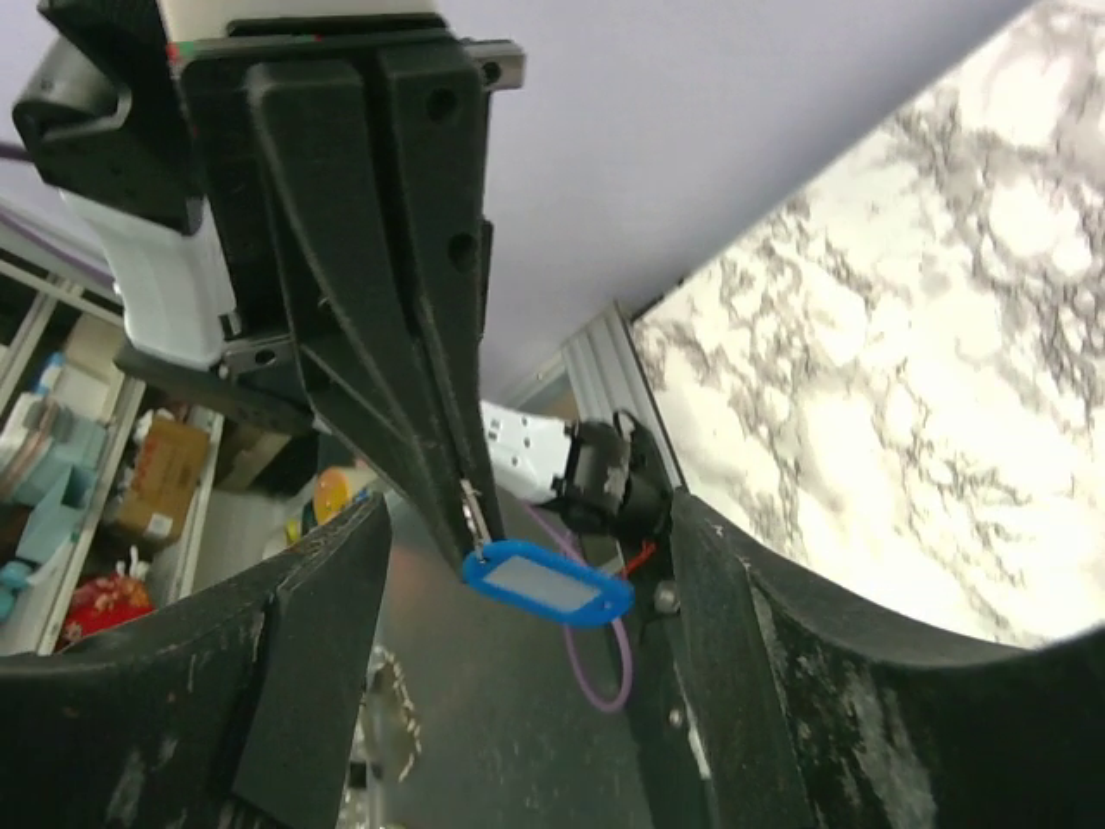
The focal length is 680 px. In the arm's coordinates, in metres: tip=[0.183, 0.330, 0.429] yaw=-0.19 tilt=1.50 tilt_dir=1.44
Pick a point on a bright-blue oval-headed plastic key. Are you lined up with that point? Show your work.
Bright-blue oval-headed plastic key: pixel (520, 574)
Spot straight below the gripper: (996, 744)
Gap right in the image: about -0.022 m
Gap up in the image: about -0.003 m
Image right, in the arm's axes = (cos(yaw), sin(yaw)) = (cos(-0.19), sin(-0.19)) = (0.982, -0.189)
Image up, in the arm's axes = (-sin(yaw), cos(yaw)) = (0.189, 0.982)
Move = gap right * image right + gap up * image up = -0.022 * (0.982, -0.189) + (-0.003) * (0.189, 0.982) = (-0.022, 0.001) m
Goal = tip + move = (0.183, 0.330) + (-0.022, 0.001) = (0.161, 0.331) m
Distance to move = sqrt((-0.022)^2 + 0.001^2) = 0.022 m
Lined up (within 0.02 m)? 0.022 >= 0.02, so no
